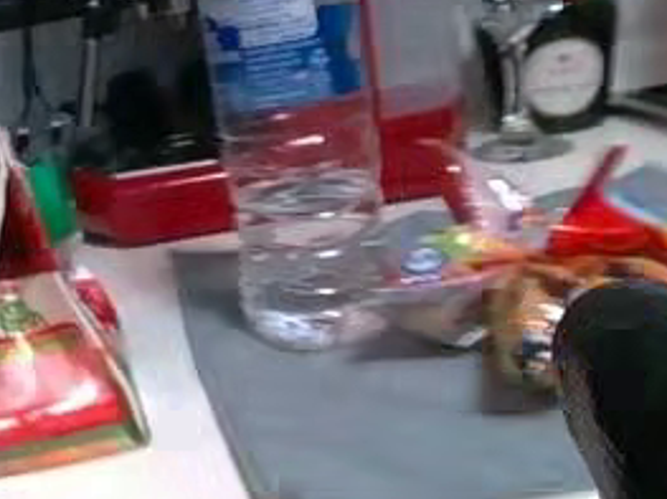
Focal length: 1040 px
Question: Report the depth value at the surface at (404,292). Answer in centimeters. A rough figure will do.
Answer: 39

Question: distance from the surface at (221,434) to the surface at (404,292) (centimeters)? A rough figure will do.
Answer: 9

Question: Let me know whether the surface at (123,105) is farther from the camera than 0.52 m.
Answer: Yes

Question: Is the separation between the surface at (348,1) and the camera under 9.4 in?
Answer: No

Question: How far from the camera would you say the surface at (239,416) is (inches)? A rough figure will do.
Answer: 15

